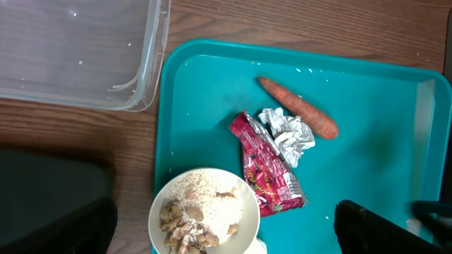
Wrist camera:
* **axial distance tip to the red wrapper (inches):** 5.7
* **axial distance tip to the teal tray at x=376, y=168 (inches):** 8.0
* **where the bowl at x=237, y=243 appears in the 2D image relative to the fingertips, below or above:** below
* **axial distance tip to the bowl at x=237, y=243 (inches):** 4.3
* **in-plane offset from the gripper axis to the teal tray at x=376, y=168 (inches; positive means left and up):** [-8.6, -5.0]
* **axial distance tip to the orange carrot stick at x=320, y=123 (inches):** 7.2
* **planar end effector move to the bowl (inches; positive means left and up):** [-0.5, -6.5]
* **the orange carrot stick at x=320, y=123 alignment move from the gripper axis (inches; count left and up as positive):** [-4.5, -1.8]
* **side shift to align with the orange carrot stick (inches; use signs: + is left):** -4.5
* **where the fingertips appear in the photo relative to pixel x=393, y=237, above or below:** above
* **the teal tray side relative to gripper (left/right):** right
